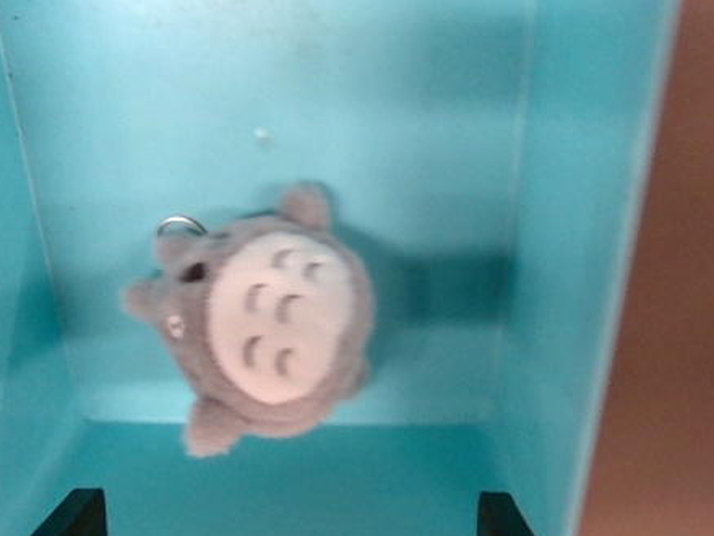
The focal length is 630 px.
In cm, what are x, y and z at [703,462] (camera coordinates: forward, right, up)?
(34.3, 18.8, -10.5)

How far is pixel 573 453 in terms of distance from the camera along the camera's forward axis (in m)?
0.23

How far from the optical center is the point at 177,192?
0.926 feet

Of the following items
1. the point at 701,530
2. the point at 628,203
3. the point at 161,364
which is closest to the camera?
the point at 628,203

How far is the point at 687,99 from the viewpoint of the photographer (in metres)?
0.27

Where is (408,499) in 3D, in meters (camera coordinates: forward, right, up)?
(0.285, 0.023, -0.106)

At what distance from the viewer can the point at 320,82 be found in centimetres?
26.4

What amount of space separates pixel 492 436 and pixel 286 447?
0.342ft

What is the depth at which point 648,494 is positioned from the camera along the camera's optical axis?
351mm

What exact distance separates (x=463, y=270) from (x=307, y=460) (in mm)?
120

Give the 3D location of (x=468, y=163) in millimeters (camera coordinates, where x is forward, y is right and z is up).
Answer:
(278, 48, 45)

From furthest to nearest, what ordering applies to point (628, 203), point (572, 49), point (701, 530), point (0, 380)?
point (701, 530) > point (0, 380) > point (572, 49) > point (628, 203)

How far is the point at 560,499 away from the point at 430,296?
0.11 meters

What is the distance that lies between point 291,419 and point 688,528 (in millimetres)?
260

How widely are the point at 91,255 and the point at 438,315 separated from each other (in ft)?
0.55

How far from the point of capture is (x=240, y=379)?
0.24 meters

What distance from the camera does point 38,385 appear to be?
0.29m

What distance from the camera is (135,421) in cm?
33.0

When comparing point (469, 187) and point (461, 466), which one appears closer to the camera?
point (469, 187)

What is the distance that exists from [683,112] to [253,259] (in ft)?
0.62

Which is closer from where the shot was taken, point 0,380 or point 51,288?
point 0,380

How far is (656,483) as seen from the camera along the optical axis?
1.143 feet

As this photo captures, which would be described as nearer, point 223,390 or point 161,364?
point 223,390
